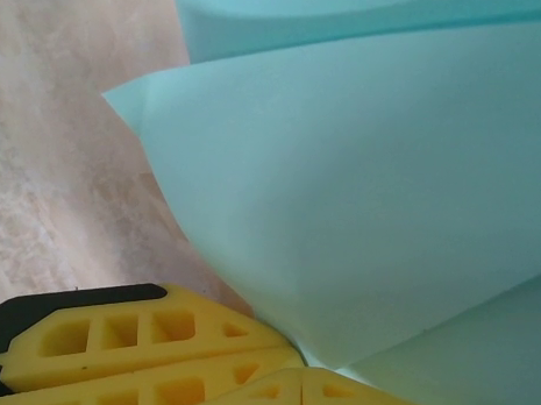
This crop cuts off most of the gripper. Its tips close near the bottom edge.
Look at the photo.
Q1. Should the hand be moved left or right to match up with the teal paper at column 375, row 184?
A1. That's right.

